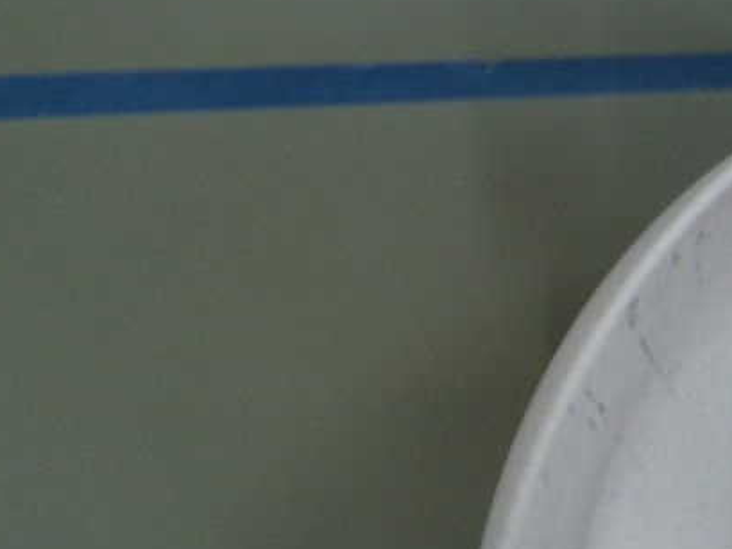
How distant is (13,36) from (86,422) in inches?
3.74

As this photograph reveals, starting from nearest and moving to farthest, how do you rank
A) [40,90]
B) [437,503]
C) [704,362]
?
[704,362] < [40,90] < [437,503]

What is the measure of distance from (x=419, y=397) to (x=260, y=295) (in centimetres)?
5.1

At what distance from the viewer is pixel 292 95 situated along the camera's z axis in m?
0.212

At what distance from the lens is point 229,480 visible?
0.720 feet

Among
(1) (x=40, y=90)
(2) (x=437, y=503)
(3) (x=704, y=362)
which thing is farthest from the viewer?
(2) (x=437, y=503)

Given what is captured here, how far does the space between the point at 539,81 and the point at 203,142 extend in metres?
0.091

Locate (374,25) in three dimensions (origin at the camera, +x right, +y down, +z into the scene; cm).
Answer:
(0.2, -6.4, 21.3)

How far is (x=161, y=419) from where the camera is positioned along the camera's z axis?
215 mm

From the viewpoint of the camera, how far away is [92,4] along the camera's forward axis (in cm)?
20.2

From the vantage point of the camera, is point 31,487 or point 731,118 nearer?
point 31,487

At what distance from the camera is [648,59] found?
22.8 centimetres

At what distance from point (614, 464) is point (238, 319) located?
9.9 cm

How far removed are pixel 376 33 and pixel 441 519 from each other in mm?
132

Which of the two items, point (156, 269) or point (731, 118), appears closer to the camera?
point (156, 269)

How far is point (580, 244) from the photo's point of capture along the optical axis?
0.230 meters

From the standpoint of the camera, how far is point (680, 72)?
0.230 m

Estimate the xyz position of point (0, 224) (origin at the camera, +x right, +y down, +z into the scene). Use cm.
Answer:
(-8.7, -1.2, 20.4)

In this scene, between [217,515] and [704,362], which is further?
[217,515]

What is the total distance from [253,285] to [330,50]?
63mm

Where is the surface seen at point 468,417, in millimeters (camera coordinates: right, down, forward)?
(28, 39, 229)

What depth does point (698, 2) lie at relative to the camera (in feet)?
0.750

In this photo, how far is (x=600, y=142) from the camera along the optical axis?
0.228 meters
